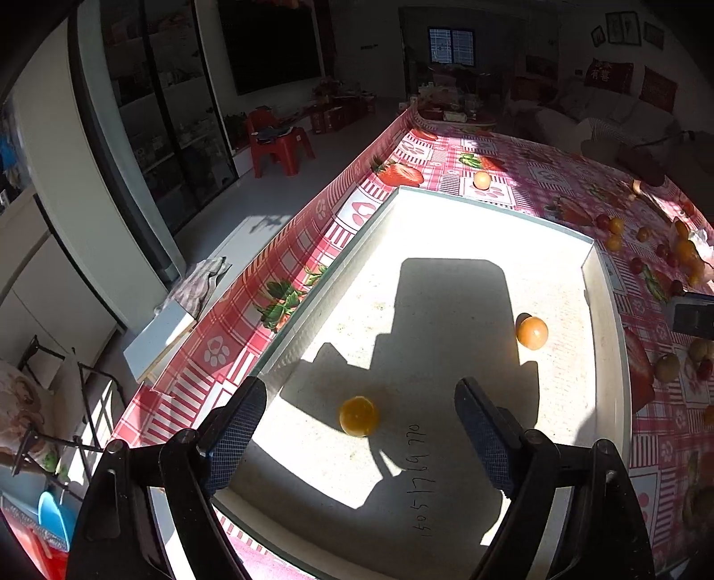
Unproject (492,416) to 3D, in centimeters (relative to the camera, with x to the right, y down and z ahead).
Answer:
(4.4, 3.7, 7.9)

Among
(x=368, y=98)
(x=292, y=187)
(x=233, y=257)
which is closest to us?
(x=233, y=257)

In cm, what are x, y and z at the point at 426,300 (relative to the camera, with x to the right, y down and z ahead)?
(4.8, -0.3, 19.6)

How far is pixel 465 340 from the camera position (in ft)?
0.558

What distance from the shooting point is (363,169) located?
303mm

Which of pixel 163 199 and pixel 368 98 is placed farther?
pixel 368 98

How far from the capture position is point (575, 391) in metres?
0.134

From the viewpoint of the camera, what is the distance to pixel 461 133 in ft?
1.698

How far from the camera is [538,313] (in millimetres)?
177

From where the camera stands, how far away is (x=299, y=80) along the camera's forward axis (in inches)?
93.19

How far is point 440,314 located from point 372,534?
0.145 meters

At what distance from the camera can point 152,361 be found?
0.629 meters

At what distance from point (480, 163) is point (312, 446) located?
0.463 meters

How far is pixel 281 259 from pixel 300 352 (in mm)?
71

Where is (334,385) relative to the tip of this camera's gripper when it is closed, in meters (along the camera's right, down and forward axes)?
(-0.015, 0.013, 0.028)

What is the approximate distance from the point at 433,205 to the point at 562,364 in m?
0.181

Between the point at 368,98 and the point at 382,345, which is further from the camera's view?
the point at 368,98

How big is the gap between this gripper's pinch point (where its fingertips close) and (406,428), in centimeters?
4.1

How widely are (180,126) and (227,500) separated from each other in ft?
6.350

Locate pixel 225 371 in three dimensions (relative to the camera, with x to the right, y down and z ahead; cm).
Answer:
(-8.3, 4.1, 15.2)

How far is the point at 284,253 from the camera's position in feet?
0.646

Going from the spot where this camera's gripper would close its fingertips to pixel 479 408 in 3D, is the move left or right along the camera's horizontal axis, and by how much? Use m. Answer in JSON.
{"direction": "right", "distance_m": 0.042}

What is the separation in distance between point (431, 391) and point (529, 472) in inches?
3.90

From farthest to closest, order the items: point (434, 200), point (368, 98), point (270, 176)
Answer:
1. point (368, 98)
2. point (270, 176)
3. point (434, 200)

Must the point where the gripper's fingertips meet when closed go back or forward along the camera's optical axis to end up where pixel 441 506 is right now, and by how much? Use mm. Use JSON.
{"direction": "back", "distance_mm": 25}

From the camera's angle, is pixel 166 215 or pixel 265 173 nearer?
pixel 166 215

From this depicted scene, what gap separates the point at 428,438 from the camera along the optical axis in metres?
0.132
